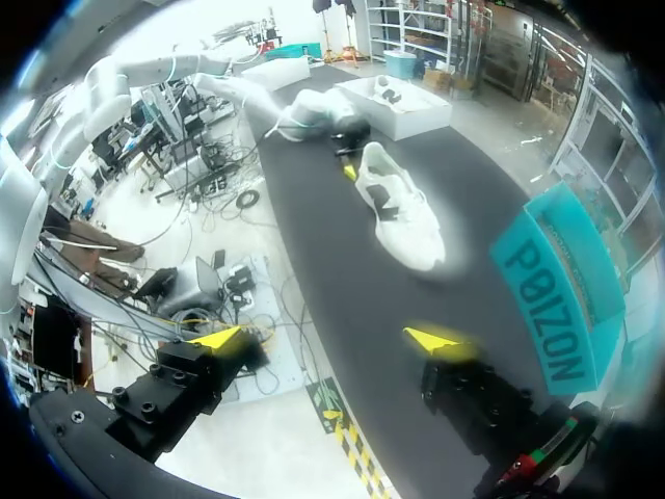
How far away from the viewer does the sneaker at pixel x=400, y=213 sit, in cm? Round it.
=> 38 cm.
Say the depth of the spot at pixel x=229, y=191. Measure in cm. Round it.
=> 173 cm.
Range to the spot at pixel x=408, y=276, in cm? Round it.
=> 40 cm.
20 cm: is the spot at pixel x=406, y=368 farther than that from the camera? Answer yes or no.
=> Yes.
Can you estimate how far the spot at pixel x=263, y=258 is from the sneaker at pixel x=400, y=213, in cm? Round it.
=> 101 cm.
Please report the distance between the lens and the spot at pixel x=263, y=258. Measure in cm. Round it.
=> 125 cm.
